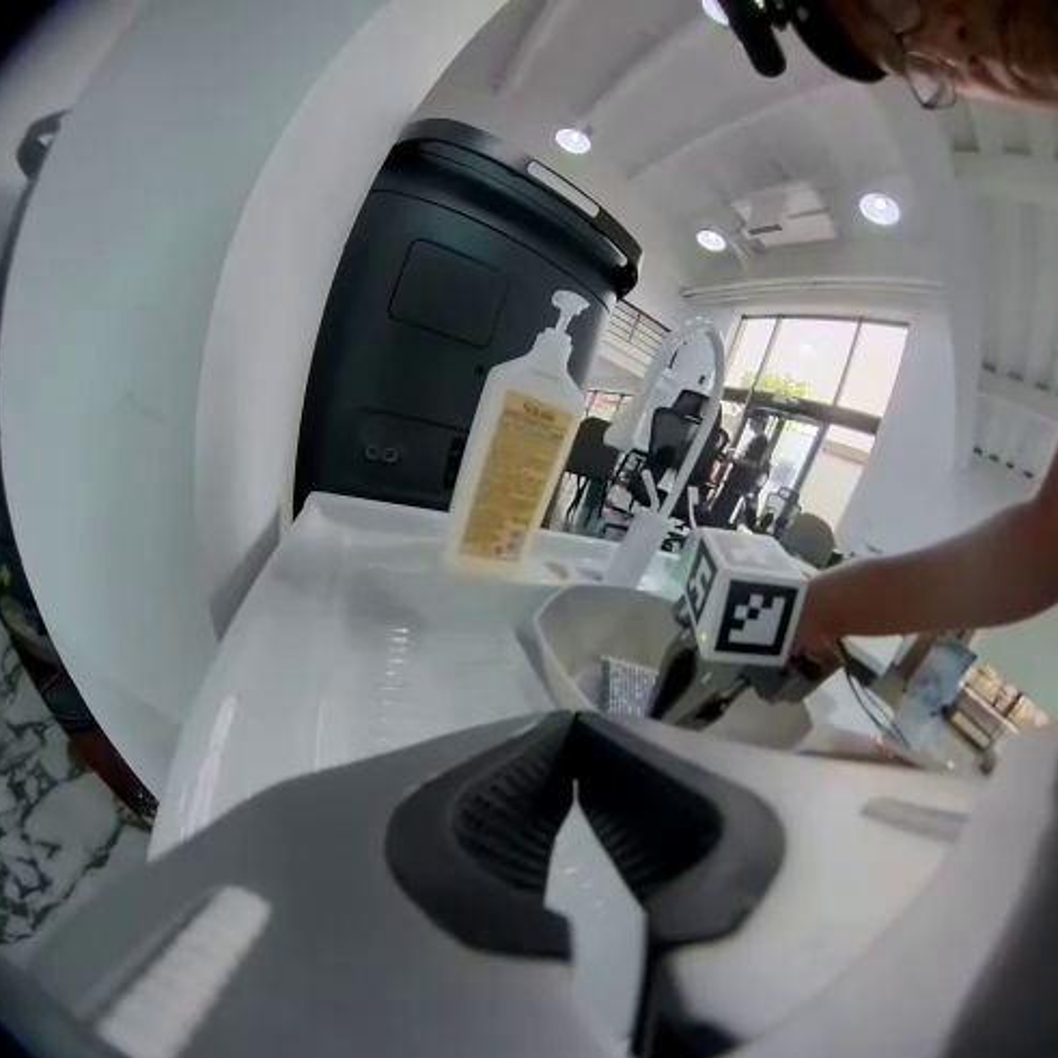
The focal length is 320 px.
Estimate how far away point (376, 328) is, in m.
0.361
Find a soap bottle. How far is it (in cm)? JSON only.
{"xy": [526, 419], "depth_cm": 29.6}
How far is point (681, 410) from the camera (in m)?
1.993
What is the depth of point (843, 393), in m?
3.832
